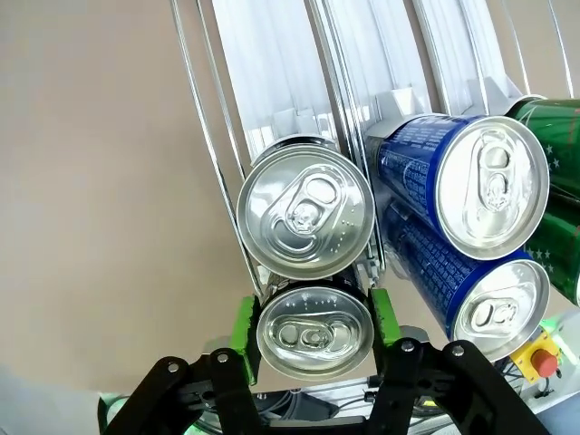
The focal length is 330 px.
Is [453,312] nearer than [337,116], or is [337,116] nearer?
[453,312]

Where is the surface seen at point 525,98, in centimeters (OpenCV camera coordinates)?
(14.2, -7.5, 15.2)

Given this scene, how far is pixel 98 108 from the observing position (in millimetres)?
229

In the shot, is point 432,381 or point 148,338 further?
point 148,338

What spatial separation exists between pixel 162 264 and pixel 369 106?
0.690ft

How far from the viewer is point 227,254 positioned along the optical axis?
0.263 meters

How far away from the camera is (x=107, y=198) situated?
252 mm

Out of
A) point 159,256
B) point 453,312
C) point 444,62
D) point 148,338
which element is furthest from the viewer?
point 148,338

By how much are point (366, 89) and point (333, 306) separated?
161mm

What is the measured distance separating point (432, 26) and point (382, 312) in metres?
0.208

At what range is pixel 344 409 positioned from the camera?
1.633ft

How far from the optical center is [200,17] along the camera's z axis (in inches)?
8.15

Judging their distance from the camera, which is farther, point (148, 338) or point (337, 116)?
point (148, 338)

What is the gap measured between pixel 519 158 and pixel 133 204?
26.4 centimetres

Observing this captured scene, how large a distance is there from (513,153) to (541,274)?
0.054 m

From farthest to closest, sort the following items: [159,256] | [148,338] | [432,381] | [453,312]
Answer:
[148,338] > [159,256] > [453,312] > [432,381]

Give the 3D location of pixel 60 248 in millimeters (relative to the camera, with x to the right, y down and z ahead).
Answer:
(-228, 27, 270)

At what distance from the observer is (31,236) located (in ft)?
0.879

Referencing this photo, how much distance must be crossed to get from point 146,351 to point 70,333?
10.4cm

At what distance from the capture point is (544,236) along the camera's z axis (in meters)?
0.139

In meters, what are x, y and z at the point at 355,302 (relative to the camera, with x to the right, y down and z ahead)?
(0.026, 0.032, 0.125)

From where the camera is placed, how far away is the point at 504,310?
11.2cm

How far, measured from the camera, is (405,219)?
186 millimetres
